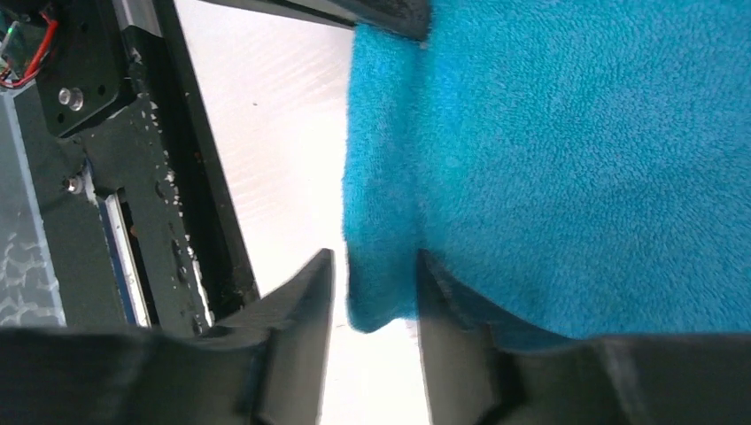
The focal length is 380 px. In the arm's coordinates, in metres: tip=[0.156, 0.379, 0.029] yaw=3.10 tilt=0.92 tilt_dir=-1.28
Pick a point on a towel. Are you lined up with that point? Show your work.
Towel: at (576, 150)
Where the gripper would land if it went straight down: (374, 255)
Error right in the image ≈ 0.070 m
Error up in the image ≈ 0.040 m
Image right, in the arm's axes = (cos(yaw), sin(yaw)) = (cos(3.10), sin(3.10)) = (-0.999, 0.042)
Image up, in the arm's axes = (-sin(yaw), cos(yaw)) = (-0.042, -0.999)
Move = error right · image right + error up · image up = 0.070 · (-0.999, 0.042) + 0.040 · (-0.042, -0.999) = (-0.072, -0.037) m
Target = tip + move = (0.156, 0.379) + (-0.072, -0.037) = (0.084, 0.342) m
Distance to move = √((-0.072)² + (-0.037)²) = 0.081 m
Lined up (within 0.02 m)? 0.081 ≥ 0.02, so no
